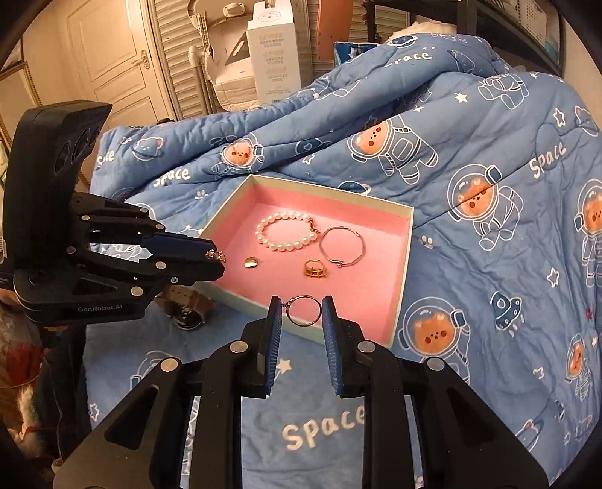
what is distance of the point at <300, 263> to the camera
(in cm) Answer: About 24.9 centimetres from the camera.
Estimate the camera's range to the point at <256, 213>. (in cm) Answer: 30.2 centimetres.
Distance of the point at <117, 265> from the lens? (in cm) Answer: Its depth is about 9.9 centimetres.
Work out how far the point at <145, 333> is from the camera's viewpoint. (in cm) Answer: The camera is 19.8 centimetres from the point at <145, 333>.
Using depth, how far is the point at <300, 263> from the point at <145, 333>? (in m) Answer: Estimated: 0.194 metres.
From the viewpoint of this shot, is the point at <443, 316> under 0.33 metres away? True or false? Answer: true
